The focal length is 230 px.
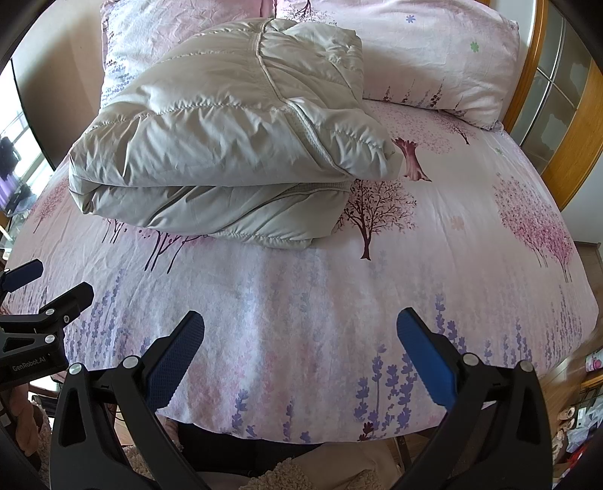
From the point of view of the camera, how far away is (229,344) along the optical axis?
150 millimetres

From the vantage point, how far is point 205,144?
114 mm

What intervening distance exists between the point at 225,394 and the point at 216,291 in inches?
3.16

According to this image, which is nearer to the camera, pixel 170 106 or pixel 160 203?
pixel 170 106

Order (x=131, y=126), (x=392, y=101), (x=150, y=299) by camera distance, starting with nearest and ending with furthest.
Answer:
(x=131, y=126), (x=150, y=299), (x=392, y=101)

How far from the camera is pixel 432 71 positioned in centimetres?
27.7

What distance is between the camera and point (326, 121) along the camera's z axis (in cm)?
12.2

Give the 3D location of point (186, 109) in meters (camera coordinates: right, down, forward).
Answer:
(-0.068, -0.081, 0.109)

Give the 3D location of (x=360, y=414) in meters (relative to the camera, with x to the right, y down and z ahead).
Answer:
(0.041, 0.113, 0.122)

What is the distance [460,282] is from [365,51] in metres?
0.390

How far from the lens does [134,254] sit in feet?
0.622

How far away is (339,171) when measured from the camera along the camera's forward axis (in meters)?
0.140

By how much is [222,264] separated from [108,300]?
0.415ft

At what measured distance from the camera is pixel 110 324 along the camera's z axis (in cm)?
14.9

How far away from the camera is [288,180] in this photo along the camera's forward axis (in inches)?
5.59

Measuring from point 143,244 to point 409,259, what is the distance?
0.836 ft

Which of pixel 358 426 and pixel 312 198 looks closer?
pixel 358 426

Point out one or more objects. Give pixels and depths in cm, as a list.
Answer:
- jacket (226,151): 11.8 cm
